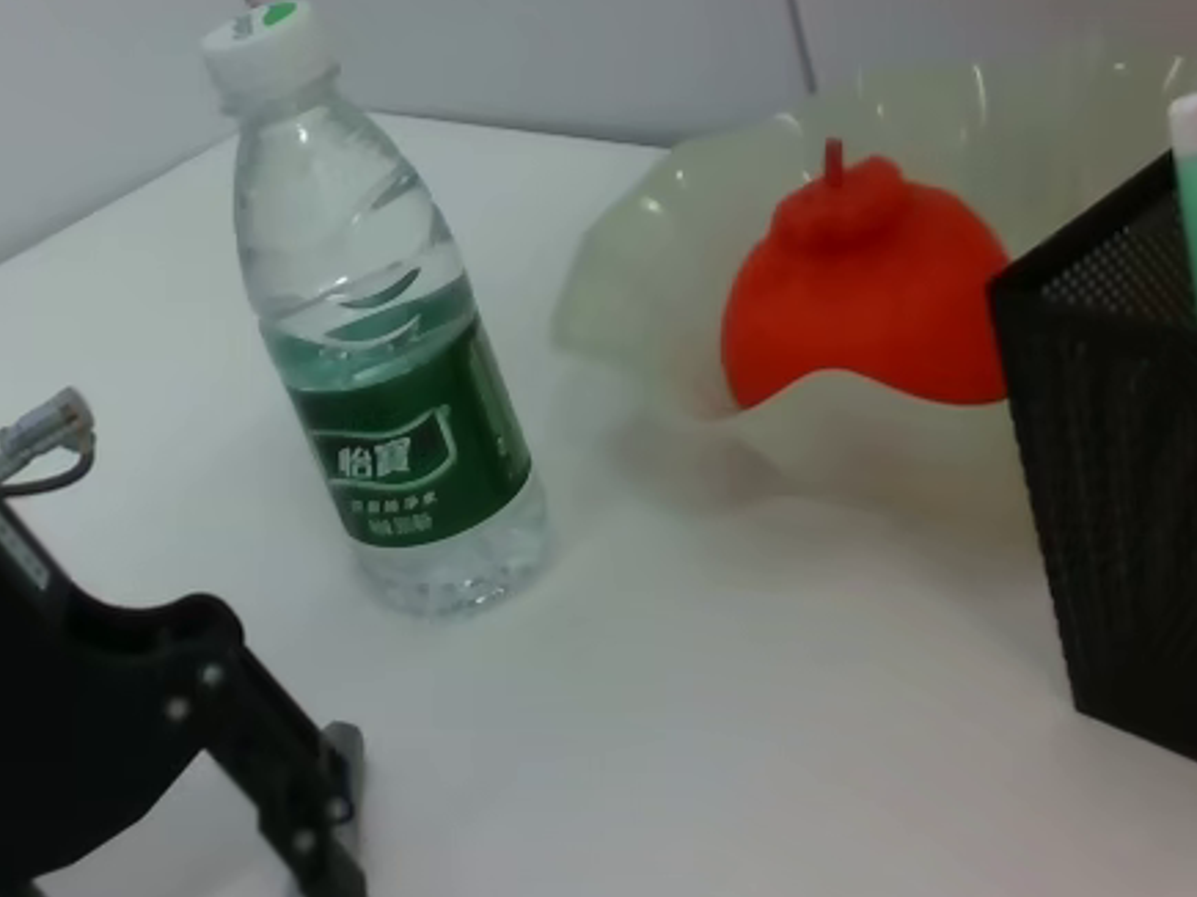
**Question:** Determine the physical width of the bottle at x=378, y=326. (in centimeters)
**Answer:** ~5.8 centimeters

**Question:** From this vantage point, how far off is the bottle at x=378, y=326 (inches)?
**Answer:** ~17.3 inches

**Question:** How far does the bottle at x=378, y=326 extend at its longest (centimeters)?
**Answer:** ~17.9 centimeters

